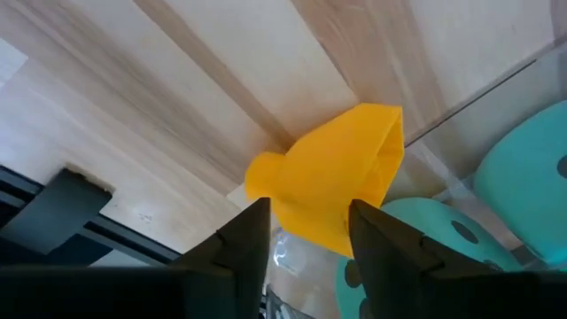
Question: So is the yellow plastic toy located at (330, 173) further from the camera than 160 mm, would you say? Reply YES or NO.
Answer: NO

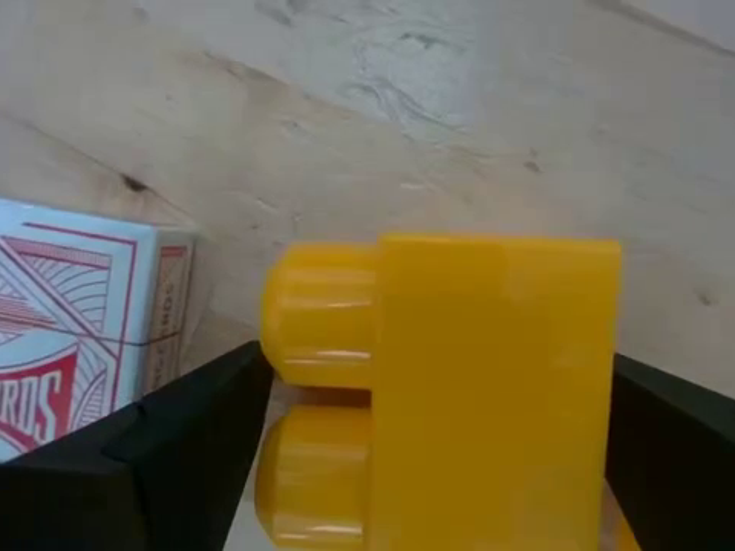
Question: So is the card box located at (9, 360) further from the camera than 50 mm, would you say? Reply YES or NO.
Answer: YES

